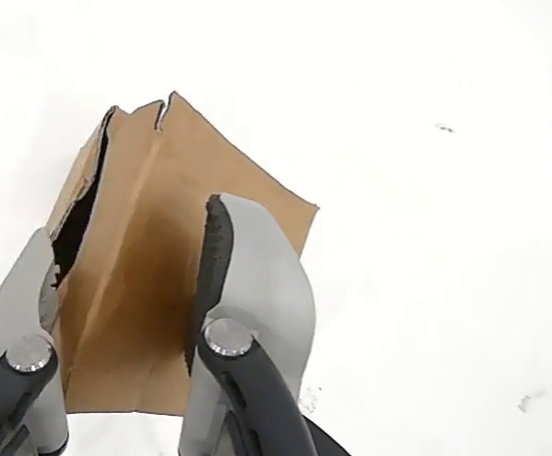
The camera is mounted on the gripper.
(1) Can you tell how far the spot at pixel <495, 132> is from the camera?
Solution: Maybe 0.307 metres.
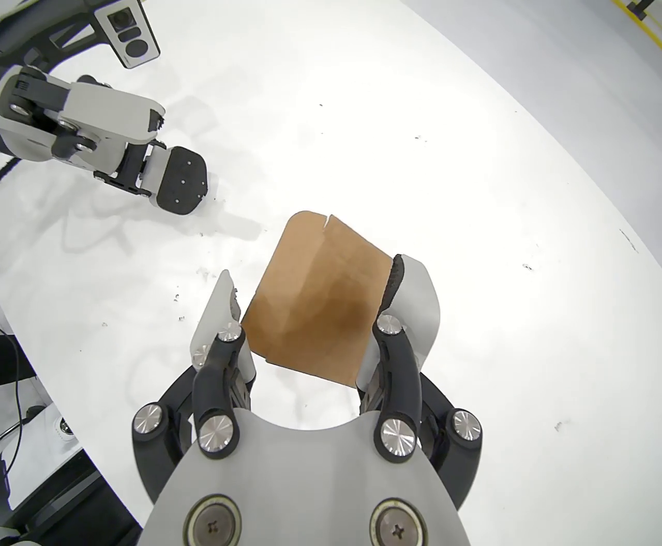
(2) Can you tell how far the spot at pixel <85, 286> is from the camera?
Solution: Maybe 0.236 metres.
